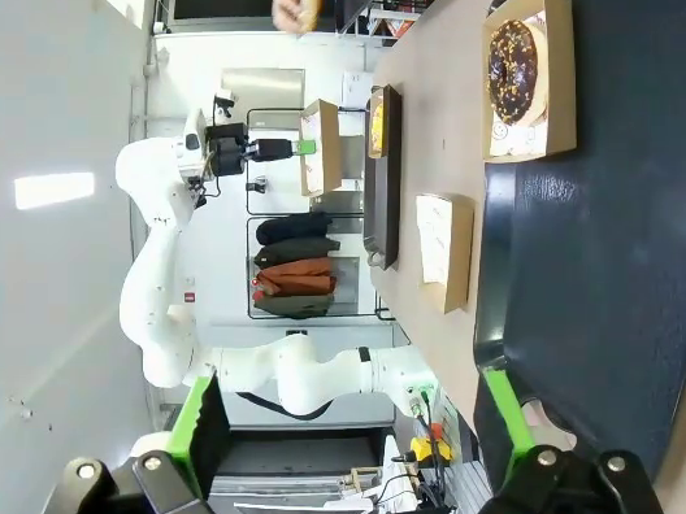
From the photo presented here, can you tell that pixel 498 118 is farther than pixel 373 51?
No

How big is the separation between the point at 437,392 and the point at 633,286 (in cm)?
88.6

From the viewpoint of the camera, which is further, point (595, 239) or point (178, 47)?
point (178, 47)

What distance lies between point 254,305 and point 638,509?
4485 millimetres

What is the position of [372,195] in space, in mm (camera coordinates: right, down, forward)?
(76, -159, 1204)

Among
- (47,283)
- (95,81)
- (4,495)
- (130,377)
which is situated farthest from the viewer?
(130,377)

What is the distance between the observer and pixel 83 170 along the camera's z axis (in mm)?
2850

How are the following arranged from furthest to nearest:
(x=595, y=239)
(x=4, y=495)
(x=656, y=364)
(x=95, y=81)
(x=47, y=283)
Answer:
1. (x=95, y=81)
2. (x=47, y=283)
3. (x=4, y=495)
4. (x=595, y=239)
5. (x=656, y=364)

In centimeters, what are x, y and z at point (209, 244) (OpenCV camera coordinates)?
(-125.0, -11.4, 429.7)

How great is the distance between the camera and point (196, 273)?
4.329 metres

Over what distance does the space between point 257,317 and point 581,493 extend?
451.9cm

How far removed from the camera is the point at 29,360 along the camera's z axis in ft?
7.087

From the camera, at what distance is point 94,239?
10.081ft

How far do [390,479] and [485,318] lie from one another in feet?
3.117

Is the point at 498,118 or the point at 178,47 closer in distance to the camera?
the point at 498,118

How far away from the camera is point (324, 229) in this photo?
14.088 feet

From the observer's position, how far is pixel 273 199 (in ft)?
14.056

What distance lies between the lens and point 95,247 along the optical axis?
3100 millimetres

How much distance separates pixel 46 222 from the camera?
7.797 feet

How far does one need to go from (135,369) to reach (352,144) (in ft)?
9.416

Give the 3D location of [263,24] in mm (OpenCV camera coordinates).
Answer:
(-754, -2207, 4036)

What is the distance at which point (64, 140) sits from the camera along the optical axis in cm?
254.6

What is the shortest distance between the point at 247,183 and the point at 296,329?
1480 mm
